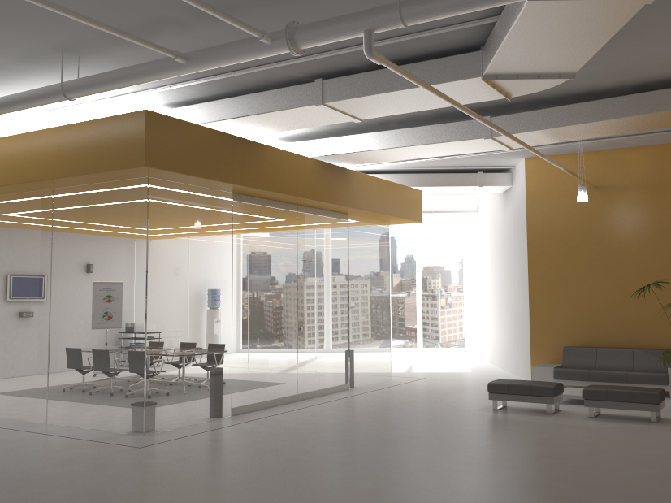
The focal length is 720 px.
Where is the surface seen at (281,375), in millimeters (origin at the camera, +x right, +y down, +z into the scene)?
(-871, 2001, 11673)

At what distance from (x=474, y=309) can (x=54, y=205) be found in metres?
13.4

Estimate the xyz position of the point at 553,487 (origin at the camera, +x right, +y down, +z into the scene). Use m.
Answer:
(1.96, 2.12, 6.53)

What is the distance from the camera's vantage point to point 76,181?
31.7 feet

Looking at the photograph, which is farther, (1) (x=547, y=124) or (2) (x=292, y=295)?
(2) (x=292, y=295)

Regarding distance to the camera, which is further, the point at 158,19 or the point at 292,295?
the point at 292,295

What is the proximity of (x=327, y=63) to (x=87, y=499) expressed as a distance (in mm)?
5354

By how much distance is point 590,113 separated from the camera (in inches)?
382

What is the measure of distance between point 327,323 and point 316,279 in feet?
2.83

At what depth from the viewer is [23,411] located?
10324 mm

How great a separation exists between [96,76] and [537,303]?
32.0ft

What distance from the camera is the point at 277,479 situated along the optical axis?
6.91 metres

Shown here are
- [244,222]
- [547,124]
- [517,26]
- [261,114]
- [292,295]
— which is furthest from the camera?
[292,295]

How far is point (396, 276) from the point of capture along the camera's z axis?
22.6 meters

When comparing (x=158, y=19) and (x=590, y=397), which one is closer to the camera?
(x=158, y=19)

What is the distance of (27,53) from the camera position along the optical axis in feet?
26.7

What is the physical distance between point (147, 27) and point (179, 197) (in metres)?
2.90

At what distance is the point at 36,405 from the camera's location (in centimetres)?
1017

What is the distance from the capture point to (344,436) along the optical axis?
29.4 ft

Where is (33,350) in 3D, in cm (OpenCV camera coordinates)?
(-428, 140, 1027)

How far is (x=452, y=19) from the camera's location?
23.6ft

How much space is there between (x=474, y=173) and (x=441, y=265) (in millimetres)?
7126

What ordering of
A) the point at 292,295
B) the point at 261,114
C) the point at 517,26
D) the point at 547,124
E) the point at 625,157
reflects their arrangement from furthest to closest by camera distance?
1. the point at 625,157
2. the point at 292,295
3. the point at 547,124
4. the point at 261,114
5. the point at 517,26
